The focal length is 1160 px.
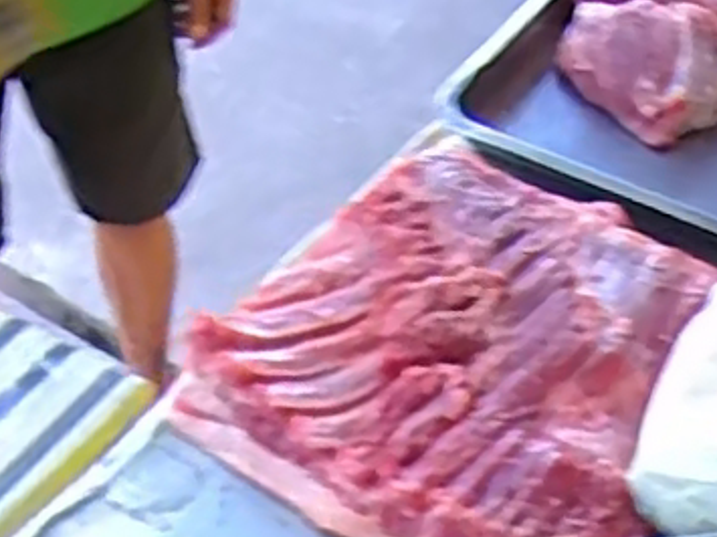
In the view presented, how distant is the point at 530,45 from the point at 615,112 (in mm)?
95

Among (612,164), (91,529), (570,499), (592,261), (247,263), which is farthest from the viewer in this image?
(247,263)

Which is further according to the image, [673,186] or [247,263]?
[247,263]

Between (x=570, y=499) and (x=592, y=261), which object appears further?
(x=592, y=261)

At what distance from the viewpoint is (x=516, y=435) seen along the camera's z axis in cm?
69.6

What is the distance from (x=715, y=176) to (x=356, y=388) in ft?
1.15

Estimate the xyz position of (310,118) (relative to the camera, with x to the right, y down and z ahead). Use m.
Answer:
(-0.083, -0.265, 2.072)

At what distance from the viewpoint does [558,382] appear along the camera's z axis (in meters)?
0.73

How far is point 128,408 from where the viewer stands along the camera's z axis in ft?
2.65

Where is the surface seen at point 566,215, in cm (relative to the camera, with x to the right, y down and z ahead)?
(15.1, -3.9, 83.2)

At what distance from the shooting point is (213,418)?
75.5 cm

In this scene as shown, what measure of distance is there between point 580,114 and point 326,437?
39.0 cm

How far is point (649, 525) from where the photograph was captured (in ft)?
2.16

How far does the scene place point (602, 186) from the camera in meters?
0.86

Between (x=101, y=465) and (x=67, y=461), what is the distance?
3.4cm

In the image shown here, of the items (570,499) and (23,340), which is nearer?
(570,499)

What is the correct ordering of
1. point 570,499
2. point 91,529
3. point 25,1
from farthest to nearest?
point 91,529 > point 570,499 > point 25,1

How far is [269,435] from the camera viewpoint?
0.72m

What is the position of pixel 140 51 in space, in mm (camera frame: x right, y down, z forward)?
(-225, -227, 1251)

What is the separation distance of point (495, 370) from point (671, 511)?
14.3 centimetres

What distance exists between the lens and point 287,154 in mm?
2030

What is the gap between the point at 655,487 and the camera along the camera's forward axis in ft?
2.14

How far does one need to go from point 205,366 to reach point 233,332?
0.089 ft
